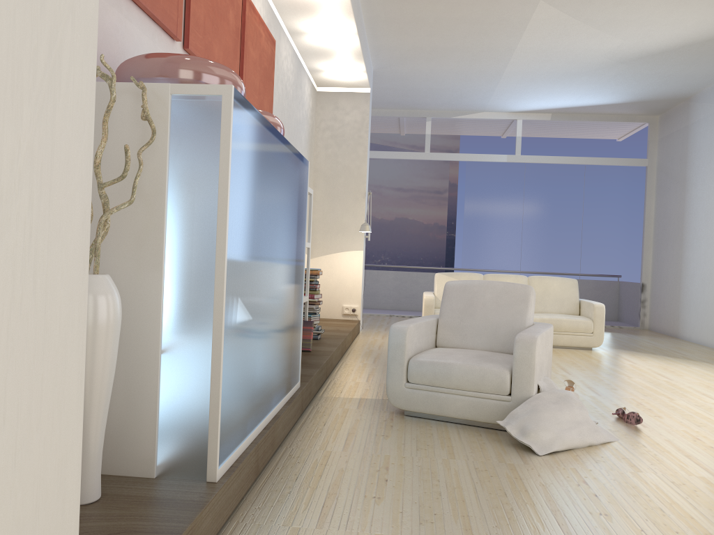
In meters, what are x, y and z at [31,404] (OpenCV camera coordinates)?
(-0.54, 0.23, 1.02)

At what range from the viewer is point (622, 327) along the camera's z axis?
10.4 m

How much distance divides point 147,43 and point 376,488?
7.71 ft

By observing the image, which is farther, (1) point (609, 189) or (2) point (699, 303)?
(1) point (609, 189)

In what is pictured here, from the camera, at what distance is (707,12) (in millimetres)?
6157

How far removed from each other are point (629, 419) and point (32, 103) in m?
3.90

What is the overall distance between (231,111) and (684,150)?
8.99m

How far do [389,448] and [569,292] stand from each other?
18.0 ft

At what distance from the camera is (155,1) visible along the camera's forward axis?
2997mm

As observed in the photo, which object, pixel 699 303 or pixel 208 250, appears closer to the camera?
pixel 208 250

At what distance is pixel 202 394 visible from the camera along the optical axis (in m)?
2.18

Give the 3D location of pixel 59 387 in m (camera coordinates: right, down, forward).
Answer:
(-0.53, 0.21, 1.10)

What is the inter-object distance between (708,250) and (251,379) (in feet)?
25.7

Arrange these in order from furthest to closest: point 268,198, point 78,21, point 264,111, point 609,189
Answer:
point 609,189, point 264,111, point 268,198, point 78,21

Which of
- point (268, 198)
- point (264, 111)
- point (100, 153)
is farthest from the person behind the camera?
point (264, 111)

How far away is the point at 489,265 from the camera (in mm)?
10617

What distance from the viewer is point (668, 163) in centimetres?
985

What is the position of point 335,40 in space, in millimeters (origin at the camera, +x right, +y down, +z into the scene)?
(-229, -2363, 6439)

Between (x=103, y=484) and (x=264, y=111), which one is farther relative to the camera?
(x=264, y=111)

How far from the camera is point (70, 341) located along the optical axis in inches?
44.5

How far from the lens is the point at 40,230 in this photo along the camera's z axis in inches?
40.2

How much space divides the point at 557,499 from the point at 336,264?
5832 millimetres

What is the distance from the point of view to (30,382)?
1014mm
